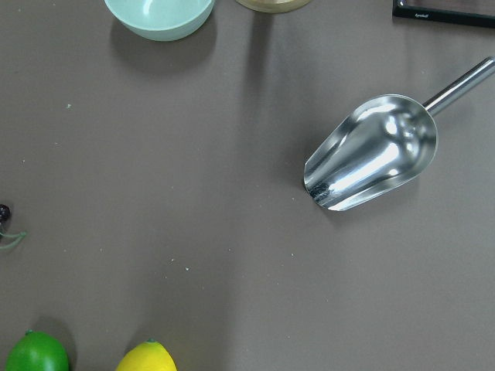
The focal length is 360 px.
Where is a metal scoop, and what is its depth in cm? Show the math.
Position in the image: (382, 146)
Endpoints: (386, 95), (423, 169)
Size in the image = √((423 - 386)² + (169 - 95)²) = 83 px
Real size ≈ 8.9 cm
Depth = focal length · real size / size in the image = 360 · 8.9 / 83 = 38.6 cm
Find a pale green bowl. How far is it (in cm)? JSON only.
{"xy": [157, 19], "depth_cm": 45.5}
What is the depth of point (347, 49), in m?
0.44
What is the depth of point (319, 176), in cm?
40.0
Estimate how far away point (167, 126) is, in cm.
43.1
